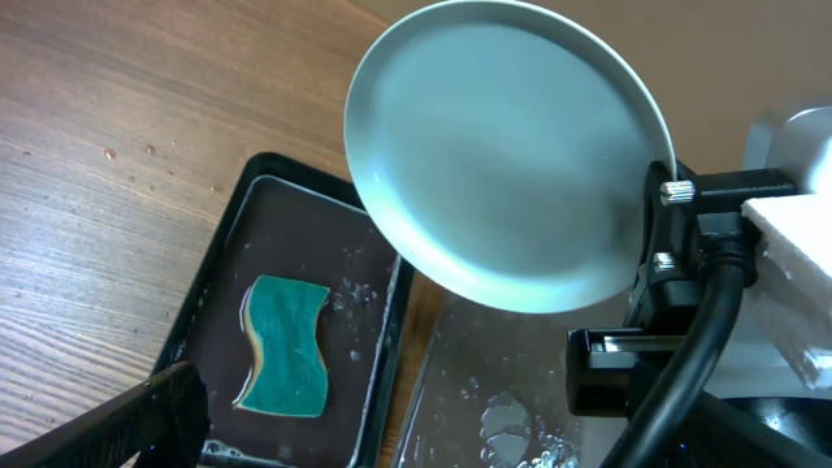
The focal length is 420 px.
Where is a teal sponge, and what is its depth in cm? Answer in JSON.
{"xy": [287, 345], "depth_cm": 36.4}
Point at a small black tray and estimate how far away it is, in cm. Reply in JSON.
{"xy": [213, 260], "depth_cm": 37.8}
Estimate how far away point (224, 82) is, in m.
0.463
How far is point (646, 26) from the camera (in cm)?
52.4
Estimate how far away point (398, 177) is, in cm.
27.9
